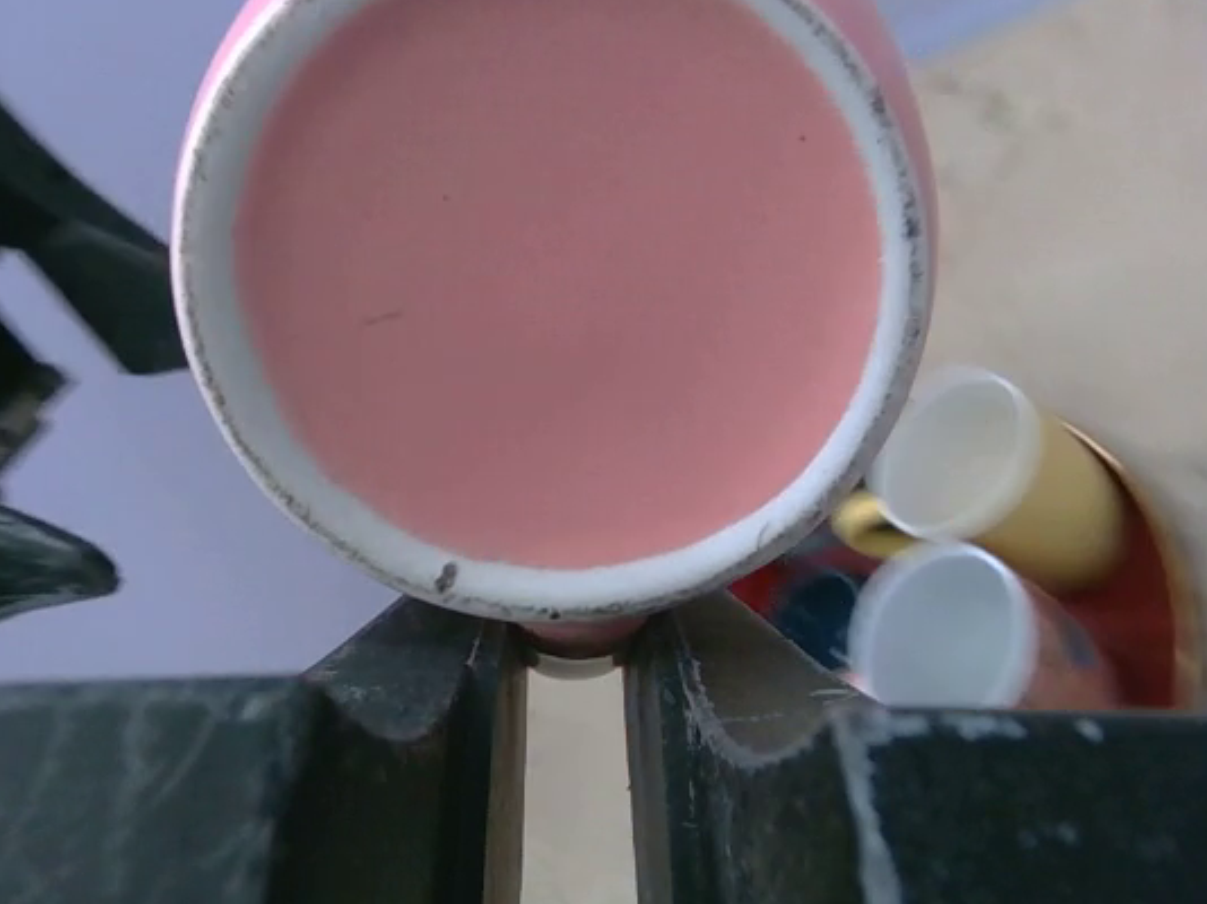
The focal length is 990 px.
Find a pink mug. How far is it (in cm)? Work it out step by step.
Pixel: (552, 242)
Opposite edges: (172, 240), (934, 240)
Size in the image = 934 - 172 = 762 px
Physical size ~ 5.7 cm
Depth = focal length * physical size / size in the image = 990 * 5.7 / 762 = 7.4 cm
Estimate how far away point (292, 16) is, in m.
0.07
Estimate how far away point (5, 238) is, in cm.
28.0
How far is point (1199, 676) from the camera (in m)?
0.41
